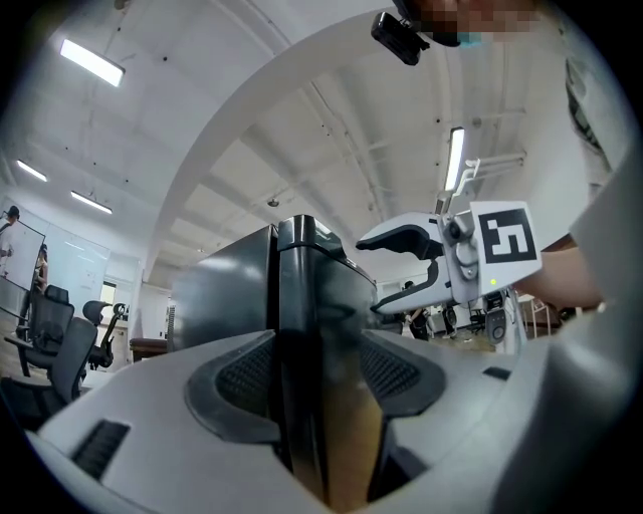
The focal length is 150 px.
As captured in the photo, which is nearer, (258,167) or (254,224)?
(258,167)

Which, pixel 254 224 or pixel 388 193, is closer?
pixel 388 193

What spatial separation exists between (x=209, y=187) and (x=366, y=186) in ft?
10.80

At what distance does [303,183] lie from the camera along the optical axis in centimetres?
295.3

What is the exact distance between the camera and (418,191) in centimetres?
301.4

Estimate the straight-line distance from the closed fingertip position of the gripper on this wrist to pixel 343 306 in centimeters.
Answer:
4.0

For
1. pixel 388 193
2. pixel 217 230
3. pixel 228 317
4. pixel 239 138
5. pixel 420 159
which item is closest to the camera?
pixel 228 317

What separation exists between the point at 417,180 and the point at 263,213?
3.79 meters

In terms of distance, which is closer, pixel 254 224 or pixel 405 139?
pixel 405 139

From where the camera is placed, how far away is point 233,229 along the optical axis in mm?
4385

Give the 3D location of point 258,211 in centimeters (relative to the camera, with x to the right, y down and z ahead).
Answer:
(-164.0, -121.3, 374.2)

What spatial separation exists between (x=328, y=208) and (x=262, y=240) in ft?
12.67

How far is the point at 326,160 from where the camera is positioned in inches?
97.62

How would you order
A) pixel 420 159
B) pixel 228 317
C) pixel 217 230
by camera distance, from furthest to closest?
pixel 217 230
pixel 420 159
pixel 228 317

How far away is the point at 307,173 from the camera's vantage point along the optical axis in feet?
9.07

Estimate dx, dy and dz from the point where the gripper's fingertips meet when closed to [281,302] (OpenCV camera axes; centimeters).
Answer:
(-3.8, -1.9, 0.2)

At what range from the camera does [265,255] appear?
131 mm

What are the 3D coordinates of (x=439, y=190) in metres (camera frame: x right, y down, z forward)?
(2.790, -1.587, 2.882)

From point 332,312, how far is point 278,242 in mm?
79

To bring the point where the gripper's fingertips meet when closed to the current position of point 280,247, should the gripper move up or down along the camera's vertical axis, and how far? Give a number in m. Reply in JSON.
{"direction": "up", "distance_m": 0.062}

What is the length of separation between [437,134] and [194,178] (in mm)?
3326

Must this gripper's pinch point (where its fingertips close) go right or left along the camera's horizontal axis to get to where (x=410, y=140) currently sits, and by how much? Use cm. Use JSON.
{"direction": "right", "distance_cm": 145.1}

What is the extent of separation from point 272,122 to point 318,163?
3.480 ft

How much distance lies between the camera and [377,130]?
183.4 centimetres

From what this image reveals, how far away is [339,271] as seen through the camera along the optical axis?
0.16 metres

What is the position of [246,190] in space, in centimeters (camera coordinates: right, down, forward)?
(-168.4, -152.3, 307.9)

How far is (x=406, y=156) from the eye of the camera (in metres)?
2.21
